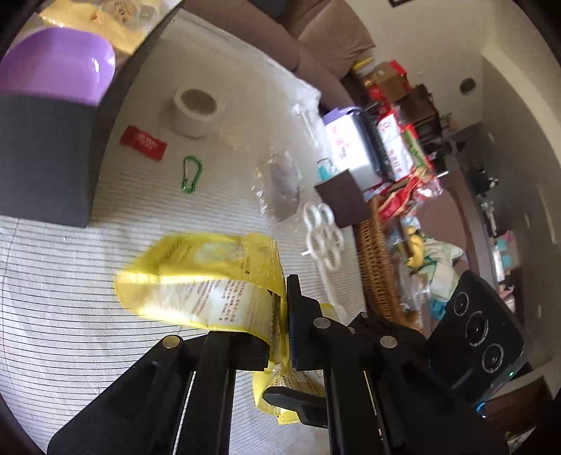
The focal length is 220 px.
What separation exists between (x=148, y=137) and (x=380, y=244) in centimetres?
38.0

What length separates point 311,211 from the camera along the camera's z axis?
1.119 ft

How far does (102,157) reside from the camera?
13.3cm

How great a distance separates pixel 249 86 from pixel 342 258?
1.205ft

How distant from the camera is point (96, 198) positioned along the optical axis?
0.406 feet

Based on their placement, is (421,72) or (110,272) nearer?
(110,272)

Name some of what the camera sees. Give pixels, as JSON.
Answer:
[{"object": "yellow printed packet", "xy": [203, 280]}, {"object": "striped tablecloth", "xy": [63, 308]}, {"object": "purple bowl", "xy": [56, 67]}]

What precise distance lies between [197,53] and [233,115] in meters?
0.151

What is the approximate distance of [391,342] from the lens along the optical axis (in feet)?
0.212

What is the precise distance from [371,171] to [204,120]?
1.192 ft

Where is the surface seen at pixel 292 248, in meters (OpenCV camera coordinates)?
(0.019, 0.030, 0.285)

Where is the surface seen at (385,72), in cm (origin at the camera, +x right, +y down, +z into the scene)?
(104.5, -149.8, 152.2)

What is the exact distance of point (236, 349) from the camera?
0.231 ft

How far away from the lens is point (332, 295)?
304mm

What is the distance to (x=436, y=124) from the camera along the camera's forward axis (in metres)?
1.854

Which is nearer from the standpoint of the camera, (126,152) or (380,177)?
(126,152)

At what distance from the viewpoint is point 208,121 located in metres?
0.198

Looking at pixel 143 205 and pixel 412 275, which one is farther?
pixel 412 275
